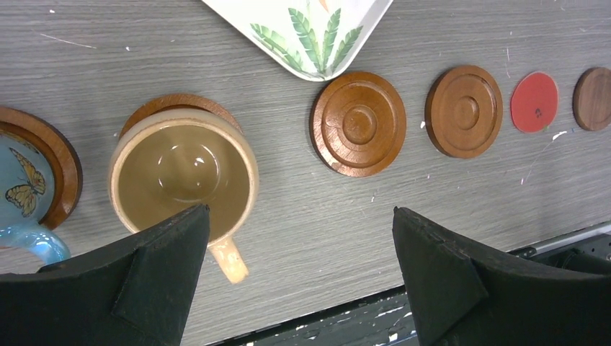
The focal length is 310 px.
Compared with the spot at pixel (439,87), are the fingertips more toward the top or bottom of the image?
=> bottom
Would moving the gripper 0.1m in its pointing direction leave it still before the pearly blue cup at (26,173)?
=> no
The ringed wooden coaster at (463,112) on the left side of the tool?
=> no
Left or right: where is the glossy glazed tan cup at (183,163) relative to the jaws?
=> left
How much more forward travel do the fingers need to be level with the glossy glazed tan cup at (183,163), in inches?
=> 3.7in
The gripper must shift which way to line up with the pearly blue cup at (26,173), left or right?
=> left
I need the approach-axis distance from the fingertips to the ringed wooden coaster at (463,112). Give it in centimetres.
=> 21.4cm
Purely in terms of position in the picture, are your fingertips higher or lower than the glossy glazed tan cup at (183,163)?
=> lower
